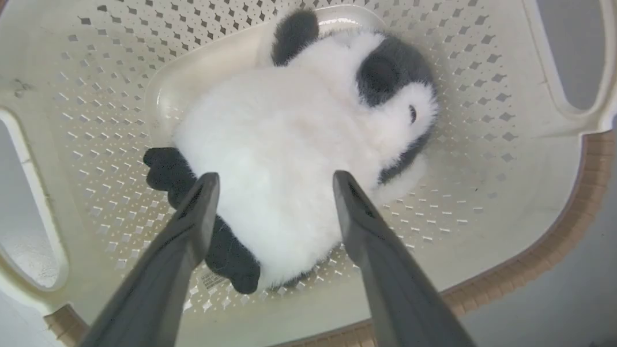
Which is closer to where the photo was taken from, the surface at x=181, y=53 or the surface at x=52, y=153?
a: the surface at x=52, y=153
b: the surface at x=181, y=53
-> a
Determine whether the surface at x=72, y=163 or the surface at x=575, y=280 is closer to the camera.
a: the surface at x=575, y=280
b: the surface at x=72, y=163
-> b
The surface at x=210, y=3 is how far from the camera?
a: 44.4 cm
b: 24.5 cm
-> b
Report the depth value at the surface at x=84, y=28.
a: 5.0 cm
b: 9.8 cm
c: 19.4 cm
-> c
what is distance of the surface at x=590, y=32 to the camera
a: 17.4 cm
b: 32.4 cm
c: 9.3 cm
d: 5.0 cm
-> b
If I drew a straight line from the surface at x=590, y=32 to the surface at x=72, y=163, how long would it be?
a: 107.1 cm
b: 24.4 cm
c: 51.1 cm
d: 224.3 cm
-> c
